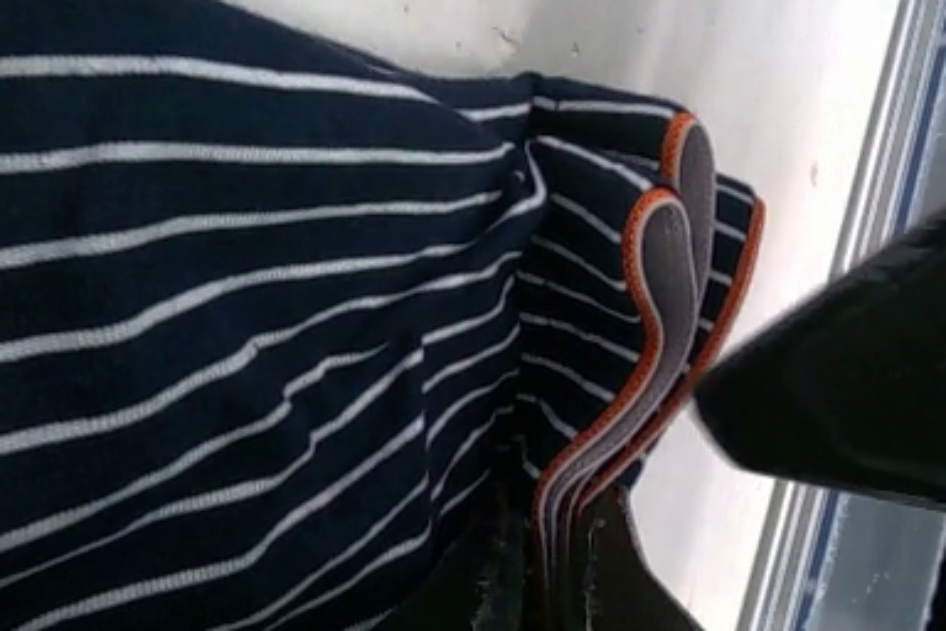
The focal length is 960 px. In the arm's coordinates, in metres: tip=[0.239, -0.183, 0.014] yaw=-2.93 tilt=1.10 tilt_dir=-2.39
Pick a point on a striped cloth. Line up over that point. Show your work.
Striped cloth: pixel (203, 301)
Spot straight below the gripper: (529, 488)
Offset right in the picture ≈ -0.054 m
Offset up in the picture ≈ 0.046 m
Picture right, in the arm's axes = (cos(yaw), sin(yaw)) = (cos(-2.93), sin(-2.93)) = (-0.978, -0.210)
Picture up, in the arm's axes = (-sin(yaw), cos(yaw)) = (0.210, -0.978)
Move = offset right · picture right + offset up · picture up = -0.054 · (-0.978, -0.210) + 0.046 · (0.210, -0.978) = (0.062, -0.034) m
Goal = tip + move = (0.239, -0.183) + (0.062, -0.034) = (0.301, -0.217) m
Length of the move = √(0.062² + (-0.034)²) = 0.071 m
Already lined up (within 0.02 m)? 0.071 ≥ 0.02, so no
